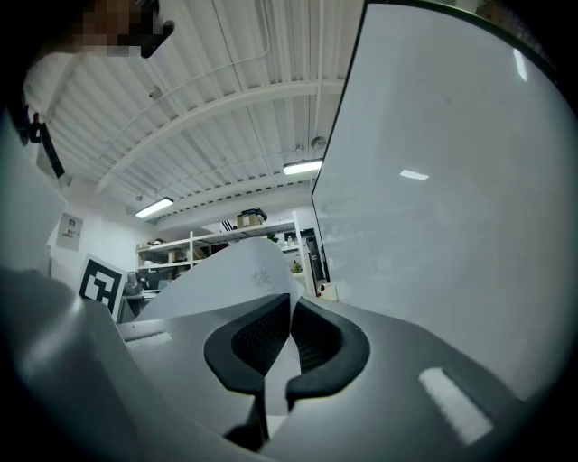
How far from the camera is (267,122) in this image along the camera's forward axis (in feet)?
4.963

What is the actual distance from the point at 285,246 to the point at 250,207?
1406 mm

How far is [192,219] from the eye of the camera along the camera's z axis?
3.033 metres

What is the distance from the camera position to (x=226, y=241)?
8.796ft

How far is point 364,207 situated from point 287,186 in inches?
107.80

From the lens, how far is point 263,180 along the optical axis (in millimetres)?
2624

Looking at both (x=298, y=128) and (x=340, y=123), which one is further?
(x=298, y=128)

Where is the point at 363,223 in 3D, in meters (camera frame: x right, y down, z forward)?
(0.271, -0.015, 0.473)

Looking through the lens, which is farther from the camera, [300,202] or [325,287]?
[300,202]

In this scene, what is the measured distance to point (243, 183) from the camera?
2.625m

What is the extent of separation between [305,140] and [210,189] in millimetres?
2157

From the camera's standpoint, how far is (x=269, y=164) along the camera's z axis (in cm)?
232.0

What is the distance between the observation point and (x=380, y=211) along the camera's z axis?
36.8 centimetres

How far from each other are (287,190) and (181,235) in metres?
3.502

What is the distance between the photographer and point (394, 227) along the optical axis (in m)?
0.320

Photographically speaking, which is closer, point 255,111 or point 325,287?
point 325,287

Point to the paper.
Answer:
(237,272)

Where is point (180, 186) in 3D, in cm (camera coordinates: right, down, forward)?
(-224.3, -83.8, 227.3)
